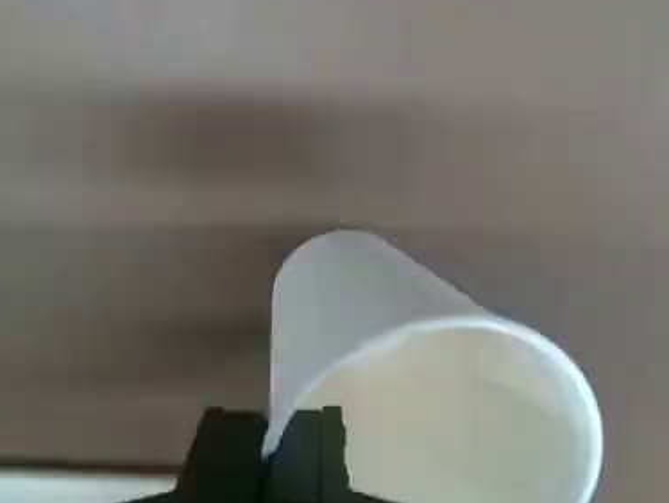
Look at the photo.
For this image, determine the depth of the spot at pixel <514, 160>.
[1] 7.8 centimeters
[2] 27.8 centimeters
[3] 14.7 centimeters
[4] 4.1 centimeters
[2]
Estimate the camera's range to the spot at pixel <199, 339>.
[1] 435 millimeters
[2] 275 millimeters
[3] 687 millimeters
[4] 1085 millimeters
[2]
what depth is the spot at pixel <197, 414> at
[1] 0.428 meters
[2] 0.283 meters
[2]
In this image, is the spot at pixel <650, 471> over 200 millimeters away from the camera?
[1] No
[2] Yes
[2]
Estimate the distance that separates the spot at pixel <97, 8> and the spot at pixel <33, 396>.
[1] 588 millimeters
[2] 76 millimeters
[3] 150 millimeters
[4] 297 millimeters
[3]
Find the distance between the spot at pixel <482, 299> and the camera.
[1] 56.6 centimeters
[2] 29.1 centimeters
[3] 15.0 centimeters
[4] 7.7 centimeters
[2]
